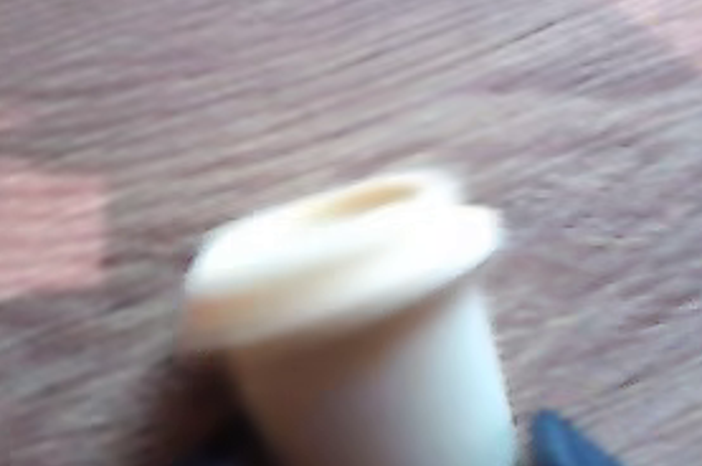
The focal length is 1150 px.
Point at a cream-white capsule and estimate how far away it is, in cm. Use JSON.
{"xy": [343, 302], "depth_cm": 11.1}
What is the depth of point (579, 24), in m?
0.165
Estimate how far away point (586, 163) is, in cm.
16.1
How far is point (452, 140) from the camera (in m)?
0.157
